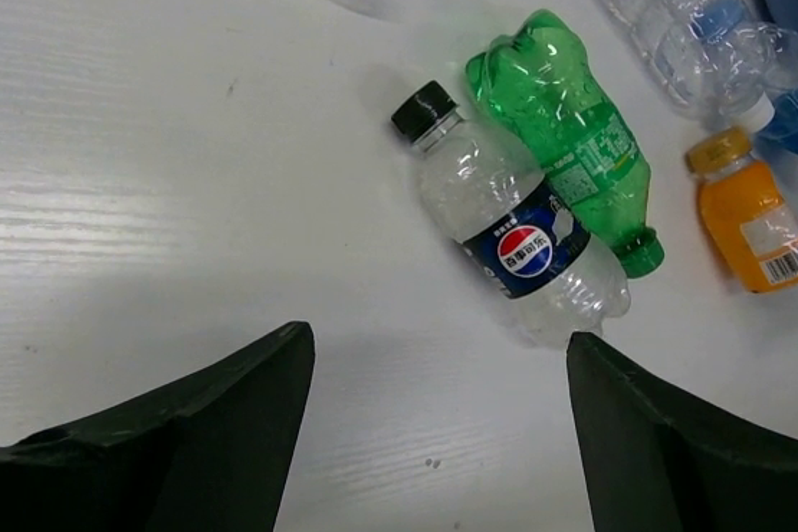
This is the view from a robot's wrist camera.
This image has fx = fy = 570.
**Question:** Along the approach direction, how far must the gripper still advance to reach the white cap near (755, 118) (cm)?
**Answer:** 25.7 centimetres.

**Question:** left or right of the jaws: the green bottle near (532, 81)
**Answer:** Right.

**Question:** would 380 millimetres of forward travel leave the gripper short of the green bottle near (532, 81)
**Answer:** No.

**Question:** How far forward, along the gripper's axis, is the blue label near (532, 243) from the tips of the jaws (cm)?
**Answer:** 10.1 centimetres.

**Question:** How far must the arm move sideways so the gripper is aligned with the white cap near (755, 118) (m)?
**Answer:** Right by 0.213 metres.

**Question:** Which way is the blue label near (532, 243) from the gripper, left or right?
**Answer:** Right.

